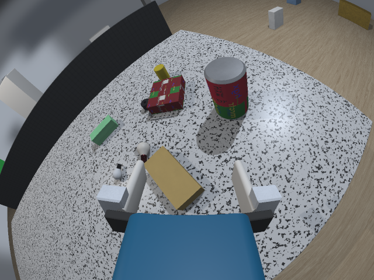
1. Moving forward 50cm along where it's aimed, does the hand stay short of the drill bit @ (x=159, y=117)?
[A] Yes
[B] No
[B]
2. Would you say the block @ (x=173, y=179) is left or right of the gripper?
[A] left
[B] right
[A]
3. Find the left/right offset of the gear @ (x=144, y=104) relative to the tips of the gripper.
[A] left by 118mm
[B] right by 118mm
[A]
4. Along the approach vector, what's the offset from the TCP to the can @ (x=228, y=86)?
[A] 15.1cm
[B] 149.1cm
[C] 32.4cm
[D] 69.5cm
[A]
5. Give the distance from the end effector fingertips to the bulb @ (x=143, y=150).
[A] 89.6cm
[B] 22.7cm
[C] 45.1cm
[B]
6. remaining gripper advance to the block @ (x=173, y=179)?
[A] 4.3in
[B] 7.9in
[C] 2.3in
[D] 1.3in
[A]
